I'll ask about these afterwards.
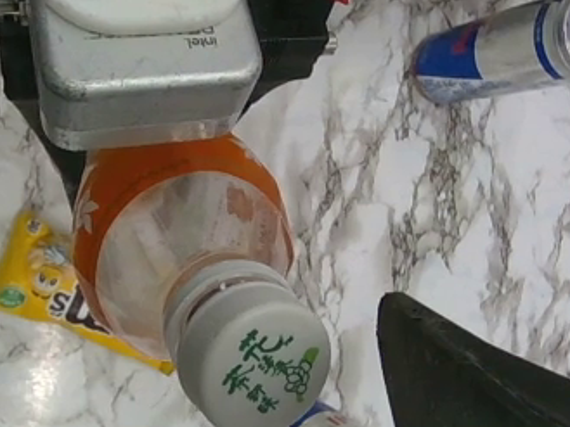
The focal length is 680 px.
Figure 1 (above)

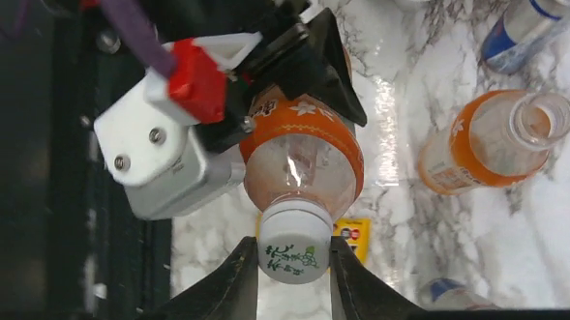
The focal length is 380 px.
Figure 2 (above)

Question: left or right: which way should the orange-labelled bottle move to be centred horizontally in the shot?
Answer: Left

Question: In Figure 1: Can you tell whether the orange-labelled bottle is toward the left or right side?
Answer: Left

